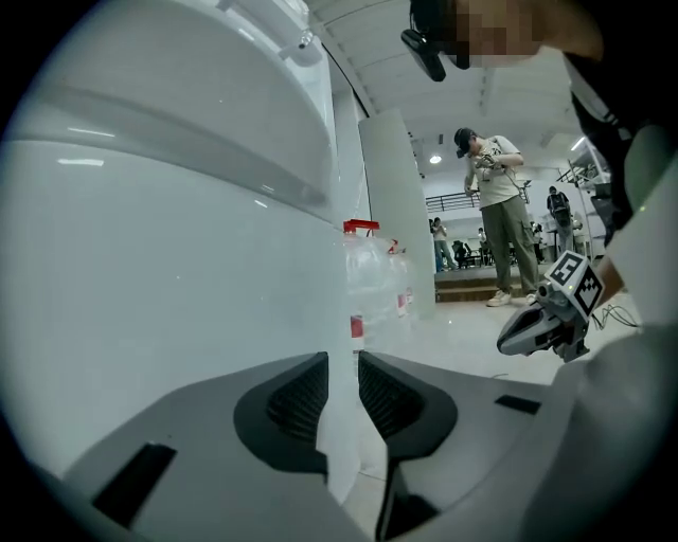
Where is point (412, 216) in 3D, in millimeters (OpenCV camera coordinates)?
(518, -390, 1060)

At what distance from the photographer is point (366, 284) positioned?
390 mm

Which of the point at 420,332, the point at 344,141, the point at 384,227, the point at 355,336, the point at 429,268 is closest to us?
the point at 355,336

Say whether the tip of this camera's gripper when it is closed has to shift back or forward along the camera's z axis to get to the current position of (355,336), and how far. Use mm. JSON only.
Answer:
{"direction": "forward", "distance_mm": 261}

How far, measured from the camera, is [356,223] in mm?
408

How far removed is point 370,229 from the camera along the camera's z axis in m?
0.454

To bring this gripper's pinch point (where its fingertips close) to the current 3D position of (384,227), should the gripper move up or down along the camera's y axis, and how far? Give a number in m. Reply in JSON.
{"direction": "up", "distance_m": 0.383}

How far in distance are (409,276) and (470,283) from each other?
105.0 centimetres

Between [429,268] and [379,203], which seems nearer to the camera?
[429,268]

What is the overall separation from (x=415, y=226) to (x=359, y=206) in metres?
0.470

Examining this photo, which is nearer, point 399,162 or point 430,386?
point 430,386

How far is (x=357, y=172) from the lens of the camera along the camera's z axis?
4.101 feet

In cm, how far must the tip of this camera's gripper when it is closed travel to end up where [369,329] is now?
29.8

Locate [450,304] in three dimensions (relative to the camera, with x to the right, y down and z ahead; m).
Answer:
(1.059, 0.324, 1.345)

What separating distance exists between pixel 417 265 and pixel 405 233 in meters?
0.244

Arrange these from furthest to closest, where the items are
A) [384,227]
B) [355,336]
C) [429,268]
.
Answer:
[384,227]
[429,268]
[355,336]

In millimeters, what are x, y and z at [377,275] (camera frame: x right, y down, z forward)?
(96, 13, 404)

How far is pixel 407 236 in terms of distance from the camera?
1.082 metres

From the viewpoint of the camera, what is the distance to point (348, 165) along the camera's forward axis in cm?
129.1

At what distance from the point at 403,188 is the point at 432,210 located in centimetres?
607.3

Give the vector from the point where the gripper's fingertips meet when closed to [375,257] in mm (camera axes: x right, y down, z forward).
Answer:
(83, -87, 299)

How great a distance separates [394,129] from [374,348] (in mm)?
1628

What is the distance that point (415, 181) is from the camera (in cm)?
103.6

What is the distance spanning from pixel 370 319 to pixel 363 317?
20 millimetres

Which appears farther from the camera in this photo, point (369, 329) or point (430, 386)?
point (369, 329)

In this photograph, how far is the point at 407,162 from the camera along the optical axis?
1.055 m

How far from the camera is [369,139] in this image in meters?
1.195
